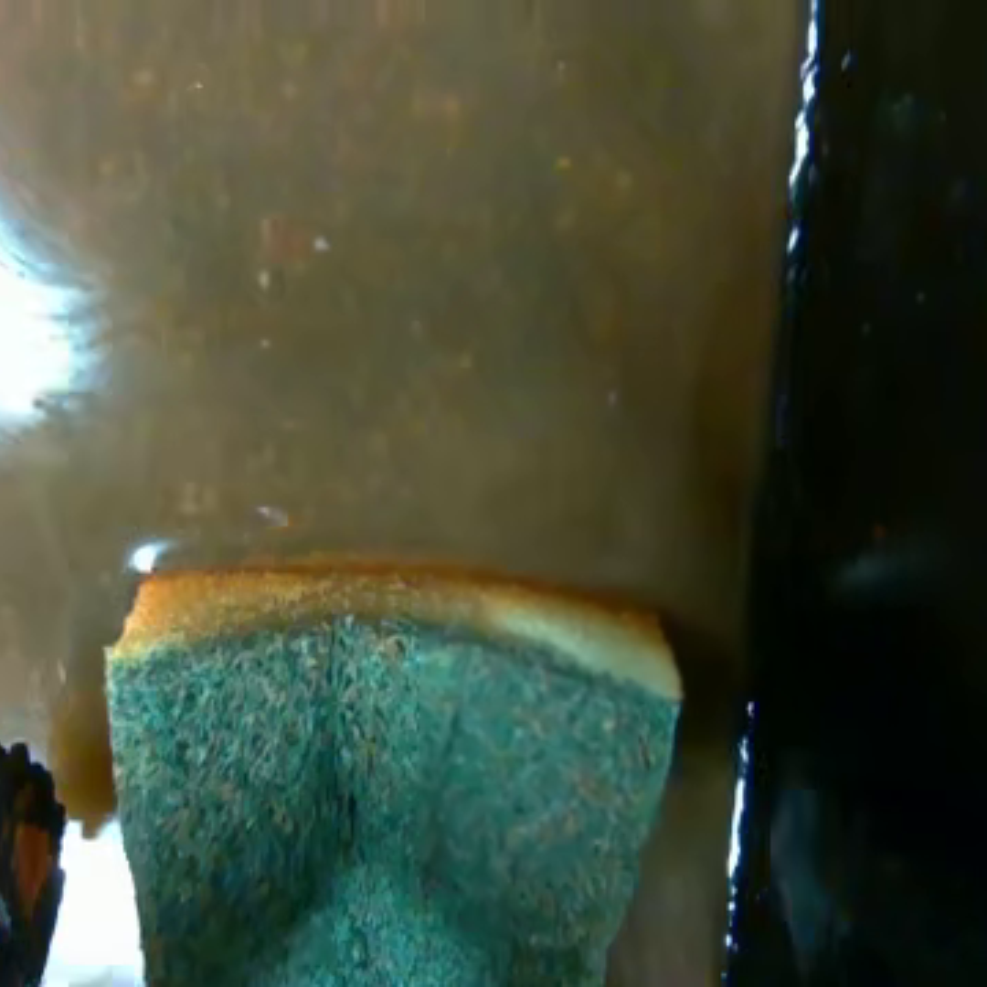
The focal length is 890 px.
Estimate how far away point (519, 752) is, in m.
0.10
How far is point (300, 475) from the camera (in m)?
0.10
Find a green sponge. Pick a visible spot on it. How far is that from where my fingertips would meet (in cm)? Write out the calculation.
Where the fingertips would meet: at (414, 811), depth: about 9.5 cm
Green sponge: at (393, 730), depth: about 10.2 cm
Ahead = object depth - fingertip depth = 10.2 - 9.5 = 0.7 cm
Right of the fingertips: about -0.2 cm
Down from the fingertips: about -0.7 cm
Straight-line distance = sqrt(ahead^2 + right^2 + down^2) = sqrt(0.7^2 + (-0.2)^2 + (-0.7)^2) = 1.0 cm
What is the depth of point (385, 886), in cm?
10.7
